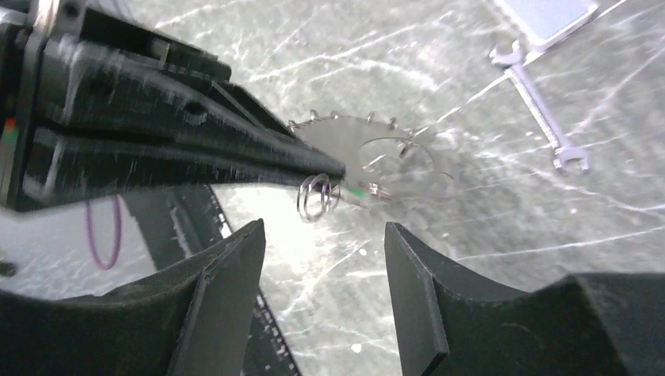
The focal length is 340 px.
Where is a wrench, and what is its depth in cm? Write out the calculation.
Pixel: (568, 153)
Opposite edges: (506, 54), (572, 161)
Apparent size = √((572 − 506)² + (161 − 54)²) = 126 px
True size ≈ 14.0 cm
Distance from the camera = focal length × true size ÷ apparent size = 340 × 14.0 ÷ 126 = 37.8 cm
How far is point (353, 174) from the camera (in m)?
0.185
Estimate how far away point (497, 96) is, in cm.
38.8
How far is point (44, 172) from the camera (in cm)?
10.6
